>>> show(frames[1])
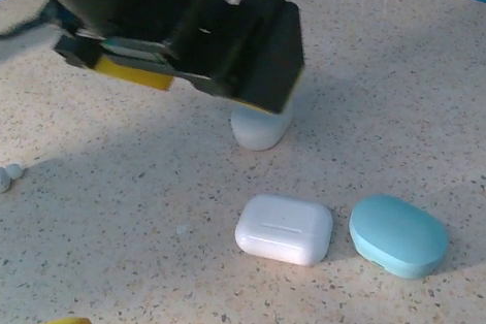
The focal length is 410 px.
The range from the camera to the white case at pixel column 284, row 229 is 24.9 centimetres.
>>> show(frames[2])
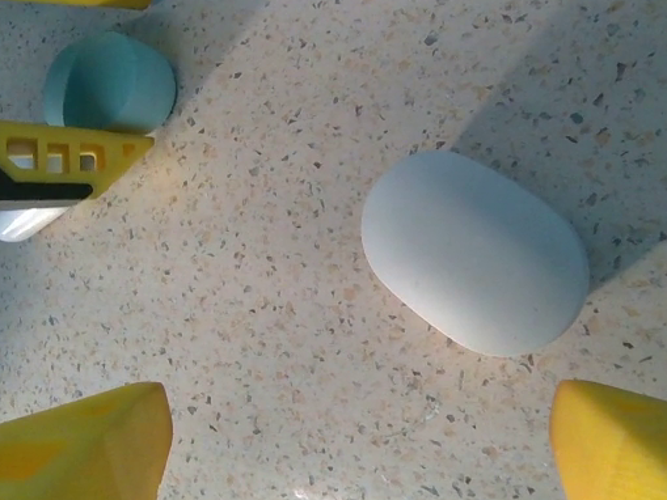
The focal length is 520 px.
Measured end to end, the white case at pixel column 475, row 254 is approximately 5.8 centimetres.
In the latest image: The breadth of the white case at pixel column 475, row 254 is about 4.0 centimetres.
